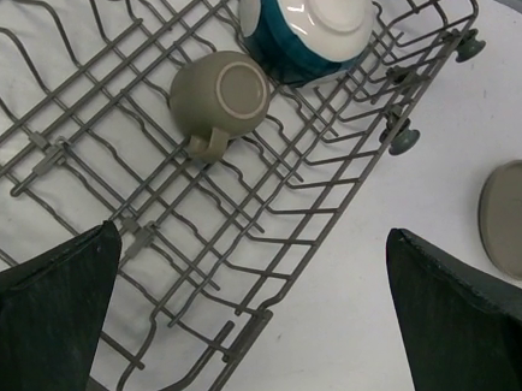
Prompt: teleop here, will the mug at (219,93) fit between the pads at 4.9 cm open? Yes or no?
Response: No

